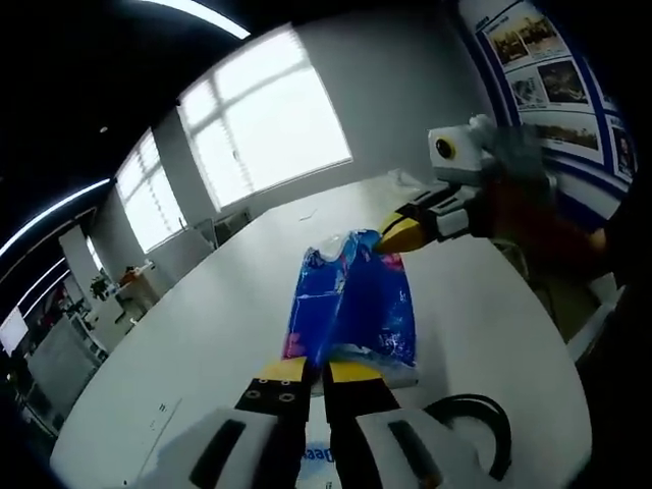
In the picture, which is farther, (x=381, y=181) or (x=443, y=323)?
(x=381, y=181)

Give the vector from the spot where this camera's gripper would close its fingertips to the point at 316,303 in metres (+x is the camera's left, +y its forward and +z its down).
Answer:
(0.002, 0.014, -0.021)

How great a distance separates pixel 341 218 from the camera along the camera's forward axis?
80.2 cm

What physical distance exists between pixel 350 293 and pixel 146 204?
4126 millimetres

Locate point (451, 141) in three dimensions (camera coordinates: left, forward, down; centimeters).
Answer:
(-13.0, 16.7, -11.8)

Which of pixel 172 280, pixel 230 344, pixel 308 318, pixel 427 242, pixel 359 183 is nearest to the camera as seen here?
pixel 308 318

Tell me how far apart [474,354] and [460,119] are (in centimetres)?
218.4

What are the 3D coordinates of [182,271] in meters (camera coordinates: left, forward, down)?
(0.862, 1.119, 0.083)

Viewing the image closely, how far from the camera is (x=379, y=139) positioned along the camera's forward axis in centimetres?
172.8

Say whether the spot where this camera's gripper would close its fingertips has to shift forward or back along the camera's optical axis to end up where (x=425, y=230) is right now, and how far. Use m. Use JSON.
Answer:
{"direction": "forward", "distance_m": 0.051}

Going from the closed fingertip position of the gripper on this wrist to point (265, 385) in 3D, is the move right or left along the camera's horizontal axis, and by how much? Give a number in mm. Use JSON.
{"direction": "left", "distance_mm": 22}

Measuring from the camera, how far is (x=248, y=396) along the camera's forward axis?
2.60 inches

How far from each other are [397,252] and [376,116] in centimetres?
197.6

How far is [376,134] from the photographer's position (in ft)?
5.626

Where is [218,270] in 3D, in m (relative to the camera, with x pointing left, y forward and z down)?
(0.419, 0.789, 0.050)

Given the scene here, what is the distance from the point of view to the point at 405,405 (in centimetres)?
17.1

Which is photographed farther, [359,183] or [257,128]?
[257,128]

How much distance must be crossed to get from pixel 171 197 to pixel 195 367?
10.388ft

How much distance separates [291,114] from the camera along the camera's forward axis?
180.3cm

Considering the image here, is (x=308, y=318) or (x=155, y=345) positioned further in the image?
(x=155, y=345)

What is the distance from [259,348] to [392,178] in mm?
1004

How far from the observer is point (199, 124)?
1.979m

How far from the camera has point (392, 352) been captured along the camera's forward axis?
0.116m

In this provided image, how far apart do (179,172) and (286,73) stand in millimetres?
1852

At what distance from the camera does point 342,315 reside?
4.79 inches

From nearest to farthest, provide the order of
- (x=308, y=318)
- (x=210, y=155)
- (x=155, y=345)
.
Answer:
1. (x=308, y=318)
2. (x=155, y=345)
3. (x=210, y=155)

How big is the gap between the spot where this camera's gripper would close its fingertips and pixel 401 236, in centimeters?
11.2
